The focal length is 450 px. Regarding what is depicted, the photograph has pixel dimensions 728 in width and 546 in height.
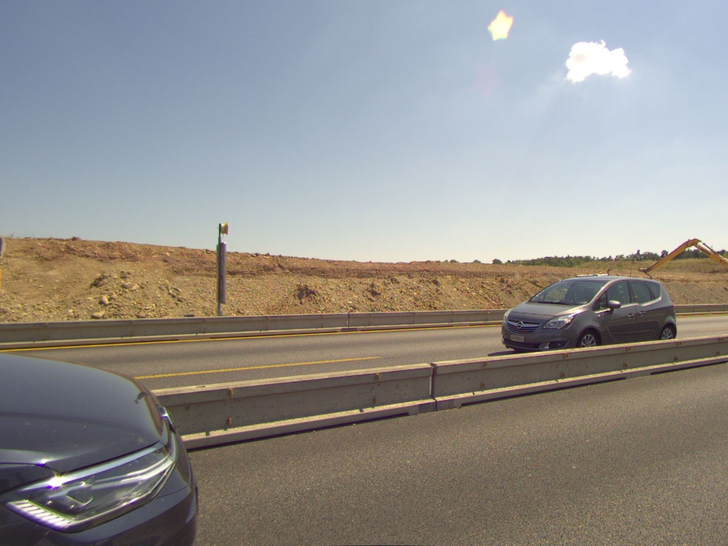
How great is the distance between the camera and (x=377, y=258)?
47381mm

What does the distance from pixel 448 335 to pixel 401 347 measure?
98.3 inches

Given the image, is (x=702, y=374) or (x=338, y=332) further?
(x=338, y=332)

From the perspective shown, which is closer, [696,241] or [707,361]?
[707,361]

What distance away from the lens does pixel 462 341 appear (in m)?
10.3

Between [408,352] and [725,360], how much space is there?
592 cm

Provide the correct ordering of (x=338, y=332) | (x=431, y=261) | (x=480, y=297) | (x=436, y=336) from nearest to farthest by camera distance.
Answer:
(x=436, y=336), (x=338, y=332), (x=480, y=297), (x=431, y=261)

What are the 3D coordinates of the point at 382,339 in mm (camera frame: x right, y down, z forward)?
(451, 1484, 10435)

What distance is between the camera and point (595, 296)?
10.0 meters

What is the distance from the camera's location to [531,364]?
5.94 meters

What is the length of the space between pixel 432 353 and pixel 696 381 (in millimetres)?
4204

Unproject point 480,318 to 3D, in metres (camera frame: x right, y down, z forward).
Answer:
(3.91, 1.45, 14.81)

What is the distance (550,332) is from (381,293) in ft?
37.9

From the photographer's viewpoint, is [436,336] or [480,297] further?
[480,297]

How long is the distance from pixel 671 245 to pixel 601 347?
245 feet

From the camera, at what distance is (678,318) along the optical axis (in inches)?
372

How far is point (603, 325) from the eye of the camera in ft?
26.9

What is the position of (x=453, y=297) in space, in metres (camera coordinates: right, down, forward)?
(4.29, 1.13, 21.06)

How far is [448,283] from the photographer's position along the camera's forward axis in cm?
2211

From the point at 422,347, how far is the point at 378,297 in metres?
10.3

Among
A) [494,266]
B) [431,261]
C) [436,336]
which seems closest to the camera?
[436,336]

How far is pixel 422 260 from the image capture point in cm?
5026

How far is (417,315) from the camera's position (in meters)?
13.7
